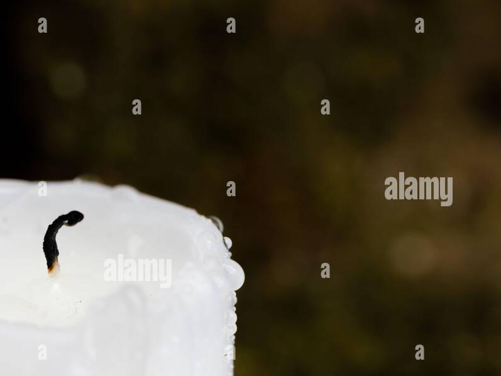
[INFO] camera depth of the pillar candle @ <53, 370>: 0.19 metres
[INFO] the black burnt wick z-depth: 0.21 metres
